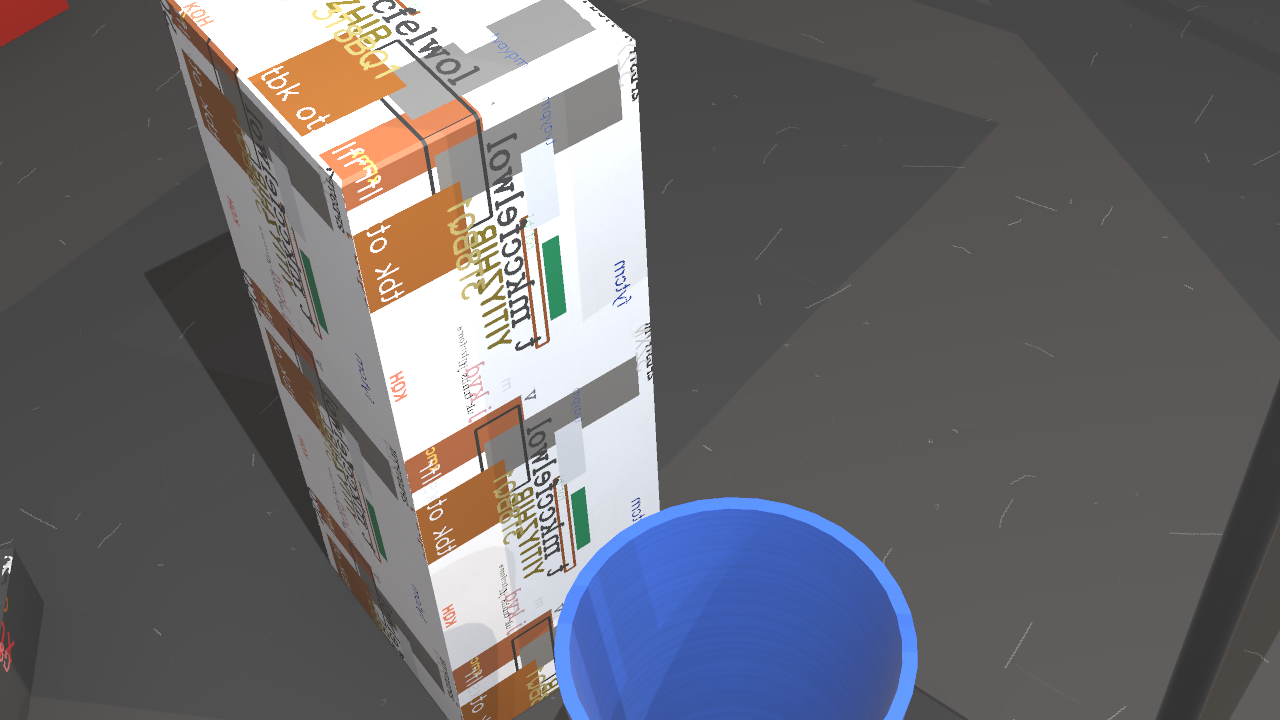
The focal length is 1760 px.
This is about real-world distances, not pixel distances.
Question: How far is pixel (x=388, y=543) to pixel (x=615, y=466)?
Answer: I'd say 5.8 centimeters.

Question: How far away does pixel (x=1105, y=58) sit from the point where this was shot?
Answer: Roughly 63.3 centimeters from the viewpoint.

Question: Calculate the distance from pixel (x=521, y=37) to pixel (x=816, y=615).
Answer: Approximately 14.3 centimeters.

Question: Find how much deeper pixel (x=138, y=304) is than pixel (x=388, y=543) in this image.
Answer: The gap is 15.0 centimeters.

